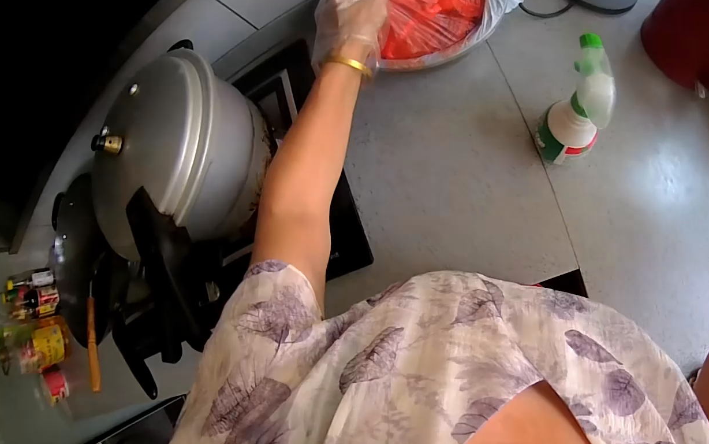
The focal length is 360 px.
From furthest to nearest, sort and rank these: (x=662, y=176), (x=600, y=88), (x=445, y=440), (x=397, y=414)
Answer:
1. (x=662, y=176)
2. (x=600, y=88)
3. (x=397, y=414)
4. (x=445, y=440)

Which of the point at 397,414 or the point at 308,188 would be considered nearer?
the point at 397,414

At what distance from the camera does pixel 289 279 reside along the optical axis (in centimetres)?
26.5

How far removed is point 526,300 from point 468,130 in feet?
1.041

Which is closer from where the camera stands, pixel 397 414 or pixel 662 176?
pixel 397 414

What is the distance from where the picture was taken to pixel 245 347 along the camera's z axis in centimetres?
18.8

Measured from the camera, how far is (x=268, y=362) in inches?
7.32

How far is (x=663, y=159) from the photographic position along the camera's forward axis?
377mm

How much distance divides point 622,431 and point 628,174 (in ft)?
1.338

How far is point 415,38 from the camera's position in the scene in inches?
16.03

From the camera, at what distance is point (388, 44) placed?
1.345ft

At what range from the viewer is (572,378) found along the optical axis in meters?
0.168

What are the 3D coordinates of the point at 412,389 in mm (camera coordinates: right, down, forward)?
(28, 88, 173)

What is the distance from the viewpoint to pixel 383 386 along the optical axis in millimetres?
176

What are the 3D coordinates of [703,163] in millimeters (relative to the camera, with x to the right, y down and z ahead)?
(513, -128, 347)

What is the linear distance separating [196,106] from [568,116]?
40.1cm

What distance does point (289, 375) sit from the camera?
7.64 inches

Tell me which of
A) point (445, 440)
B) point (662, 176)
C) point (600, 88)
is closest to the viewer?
point (445, 440)

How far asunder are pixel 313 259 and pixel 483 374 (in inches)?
7.46

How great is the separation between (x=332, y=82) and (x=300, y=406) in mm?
293

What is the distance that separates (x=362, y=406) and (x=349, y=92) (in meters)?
0.303

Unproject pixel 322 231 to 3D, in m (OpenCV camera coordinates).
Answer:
(-0.031, 0.009, 0.347)
